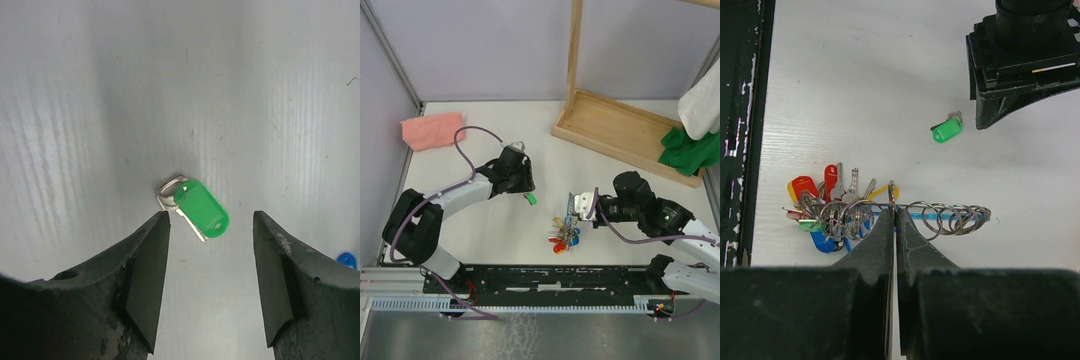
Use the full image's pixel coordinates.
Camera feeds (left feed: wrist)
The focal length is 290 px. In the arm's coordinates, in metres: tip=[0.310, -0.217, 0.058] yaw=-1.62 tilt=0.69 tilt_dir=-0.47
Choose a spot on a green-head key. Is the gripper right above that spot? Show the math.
Green-head key: pixel (204, 208)
Where the gripper would land: (189, 193)
Gap right in the image ≈ 0.011 m
Gap up in the image ≈ -0.012 m
Image right, in the arm's axes = (cos(yaw), sin(yaw)) = (cos(-1.62), sin(-1.62)) = (-0.049, -0.999)
Image up, in the arm's axes = (-sin(yaw), cos(yaw)) = (0.999, -0.049)
Move = gap right × image right + gap up × image up = 0.011 × (-0.049, -0.999) + (-0.012) × (0.999, -0.049) = (-0.013, -0.010) m
Goal = tip + move = (0.310, -0.217) + (-0.013, -0.010) = (0.297, -0.227) m
Distance to move = √((-0.013)² + (-0.010)²) = 0.016 m
Lined up (within 0.02 m)? 0.016 < 0.02, so yes
